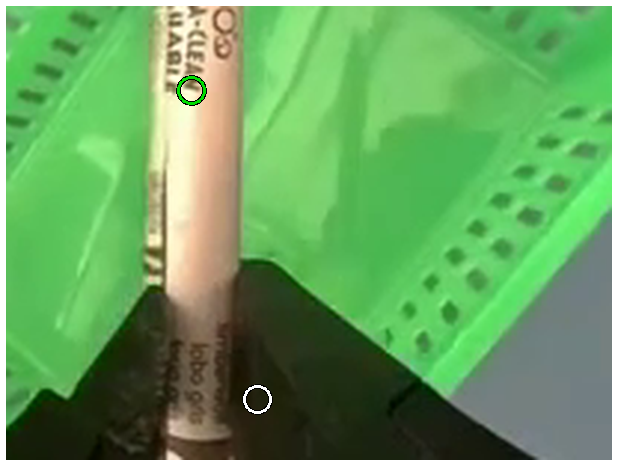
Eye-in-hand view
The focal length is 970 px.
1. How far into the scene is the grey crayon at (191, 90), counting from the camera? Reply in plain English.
0.094 m.
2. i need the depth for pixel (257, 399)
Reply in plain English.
It's roughly 0.082 m from the lens.
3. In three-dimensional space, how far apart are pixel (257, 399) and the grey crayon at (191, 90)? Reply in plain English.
roughly 0.031 m
